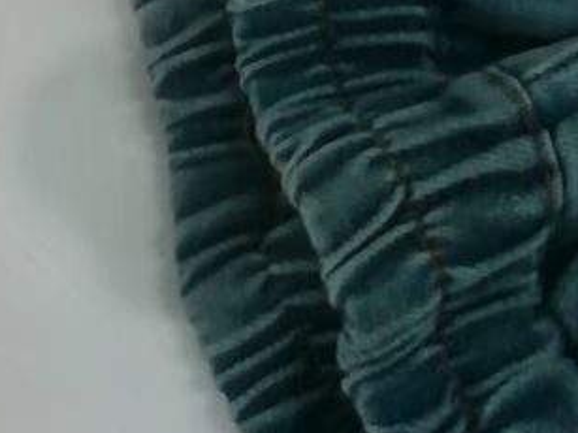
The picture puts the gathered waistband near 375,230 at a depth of 19.8 cm.
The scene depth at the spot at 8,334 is 21.0 cm.
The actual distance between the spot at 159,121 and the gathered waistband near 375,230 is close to 5.2 cm.
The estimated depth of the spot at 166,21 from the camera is 22.2 cm.
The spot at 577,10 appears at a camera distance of 22.2 cm.
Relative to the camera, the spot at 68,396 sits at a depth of 20.7 cm.
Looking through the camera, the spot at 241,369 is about 20.6 cm away.
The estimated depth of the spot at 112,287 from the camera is 21.3 cm.
